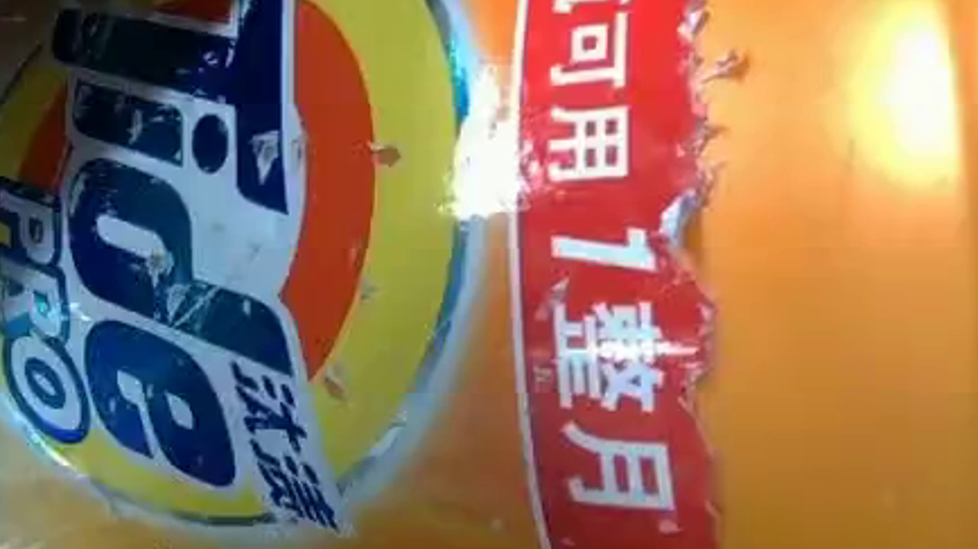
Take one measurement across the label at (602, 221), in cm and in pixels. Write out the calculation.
Real size ≈ 1.3 cm
Opposite edges: (513, 225), (682, 218)
Size in the image = √((682 - 513)² + (225 - 218)²) = 169 px
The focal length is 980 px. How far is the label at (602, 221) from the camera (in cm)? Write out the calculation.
Distance from the camera = focal length × real size / size in the image = 980 × 1.3 / 169 = 7.5 cm
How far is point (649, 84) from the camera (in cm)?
7.5
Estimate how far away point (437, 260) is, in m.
0.083
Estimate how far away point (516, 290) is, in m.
0.079
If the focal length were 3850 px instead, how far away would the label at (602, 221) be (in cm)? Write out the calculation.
Distance from the camera = focal length × real size / size in the image = 3850 × 1.3 / 169 = 29.6 cm
